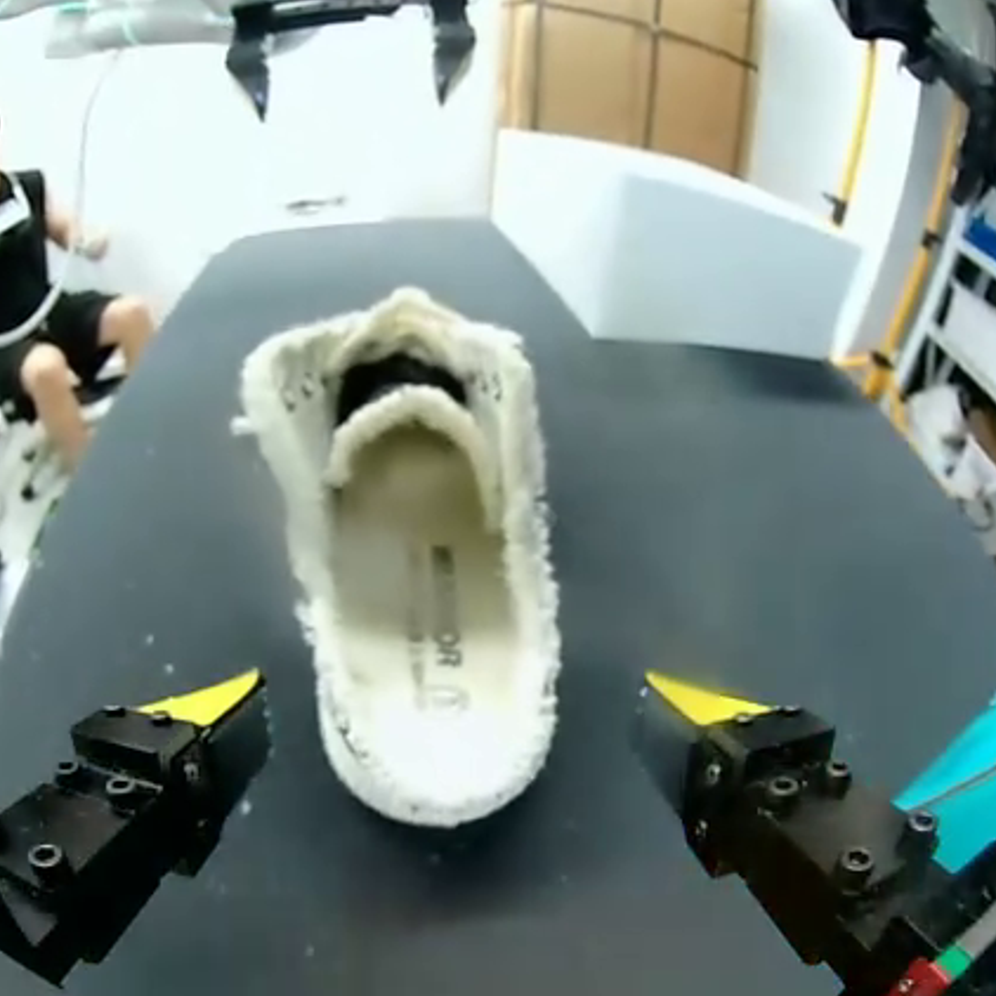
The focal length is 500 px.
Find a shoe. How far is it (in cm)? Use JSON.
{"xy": [390, 411], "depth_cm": 14.7}
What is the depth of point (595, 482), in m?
0.255
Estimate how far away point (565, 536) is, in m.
0.228
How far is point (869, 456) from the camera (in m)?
0.298
